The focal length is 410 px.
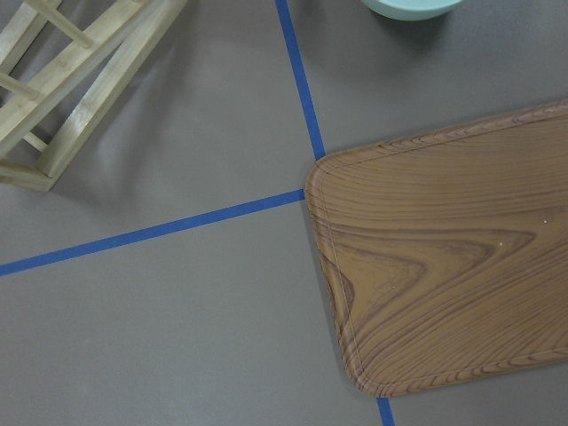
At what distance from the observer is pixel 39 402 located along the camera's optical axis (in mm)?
384

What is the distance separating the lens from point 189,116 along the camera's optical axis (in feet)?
1.26

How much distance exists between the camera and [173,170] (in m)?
0.39

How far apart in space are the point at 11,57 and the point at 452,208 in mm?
428

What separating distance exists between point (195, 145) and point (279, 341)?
195 mm

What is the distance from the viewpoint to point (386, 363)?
355 mm

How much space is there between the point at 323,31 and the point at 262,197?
0.16 meters

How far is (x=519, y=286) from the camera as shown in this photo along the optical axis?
0.35m

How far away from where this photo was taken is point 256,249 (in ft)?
1.24

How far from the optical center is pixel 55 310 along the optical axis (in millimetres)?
387

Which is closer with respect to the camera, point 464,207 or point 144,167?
point 464,207

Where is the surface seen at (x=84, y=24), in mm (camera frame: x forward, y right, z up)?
(397, -192, 184)

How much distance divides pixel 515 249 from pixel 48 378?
1.433ft

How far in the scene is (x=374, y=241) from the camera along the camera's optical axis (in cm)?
36.0

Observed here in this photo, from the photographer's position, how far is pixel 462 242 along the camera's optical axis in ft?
1.16

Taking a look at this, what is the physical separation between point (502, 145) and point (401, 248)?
0.12 meters

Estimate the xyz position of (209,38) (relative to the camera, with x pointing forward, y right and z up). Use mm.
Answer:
(387, -71, 166)

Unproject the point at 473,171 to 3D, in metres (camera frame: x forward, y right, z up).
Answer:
(0.356, 0.163, 0.038)

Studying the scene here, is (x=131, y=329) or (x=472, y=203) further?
(x=131, y=329)

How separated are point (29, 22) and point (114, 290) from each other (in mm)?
261
